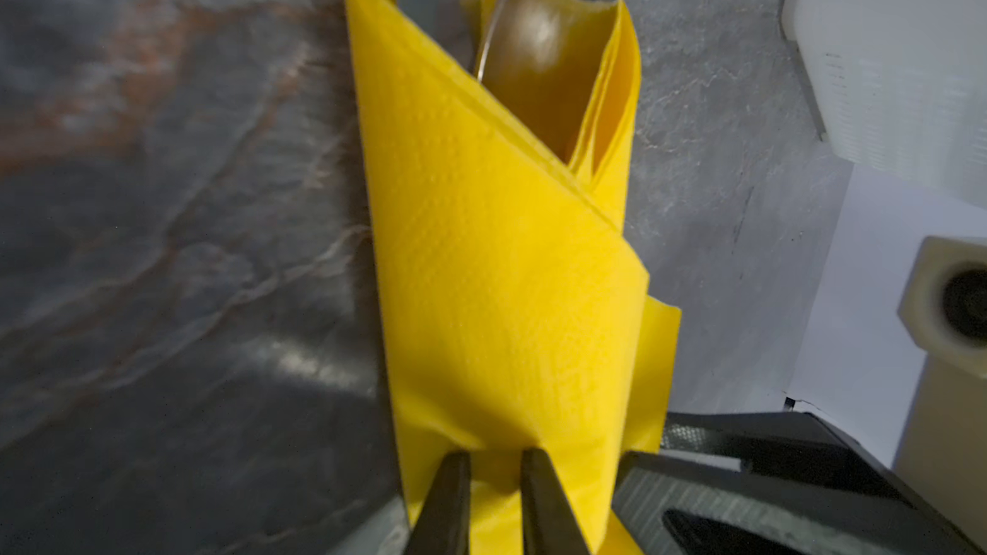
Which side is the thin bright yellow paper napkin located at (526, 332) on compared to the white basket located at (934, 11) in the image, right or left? Left
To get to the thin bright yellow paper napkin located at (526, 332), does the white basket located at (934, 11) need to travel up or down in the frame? Down
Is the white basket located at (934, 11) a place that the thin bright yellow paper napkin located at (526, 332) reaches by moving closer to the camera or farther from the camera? Farther
